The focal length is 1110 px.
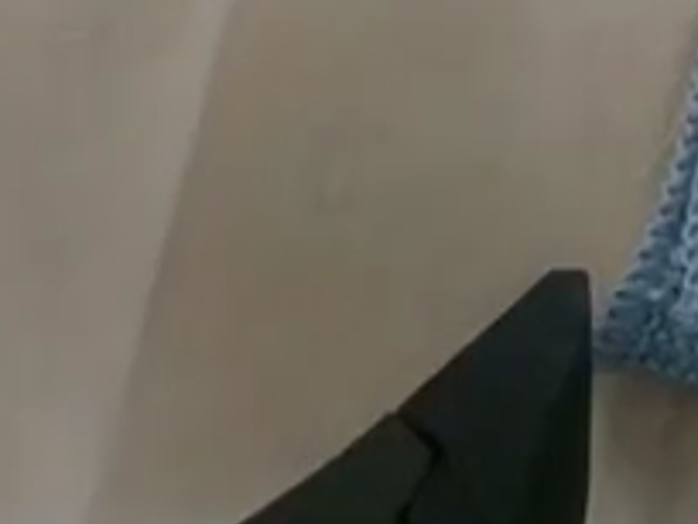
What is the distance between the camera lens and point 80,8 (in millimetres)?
125

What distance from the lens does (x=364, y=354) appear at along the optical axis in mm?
128

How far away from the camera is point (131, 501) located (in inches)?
5.09

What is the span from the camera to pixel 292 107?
0.413ft

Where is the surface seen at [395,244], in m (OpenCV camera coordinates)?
(0.006, -0.002, 0.127)

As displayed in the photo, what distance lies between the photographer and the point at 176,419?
129mm

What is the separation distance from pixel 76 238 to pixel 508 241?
46 mm

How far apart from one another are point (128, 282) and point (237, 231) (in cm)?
1.3

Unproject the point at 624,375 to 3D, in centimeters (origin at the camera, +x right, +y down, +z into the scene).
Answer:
(3.2, 1.3, 12.6)

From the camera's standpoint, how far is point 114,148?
0.415ft

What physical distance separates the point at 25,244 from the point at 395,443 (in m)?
0.067

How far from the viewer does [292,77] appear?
125 mm

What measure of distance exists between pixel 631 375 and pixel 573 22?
4.1 cm

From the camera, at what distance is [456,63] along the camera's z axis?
0.125 meters

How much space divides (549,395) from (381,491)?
0.016 m

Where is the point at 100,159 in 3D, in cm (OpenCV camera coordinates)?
(-2.6, -1.1, 12.7)

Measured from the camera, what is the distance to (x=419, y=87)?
0.410 ft
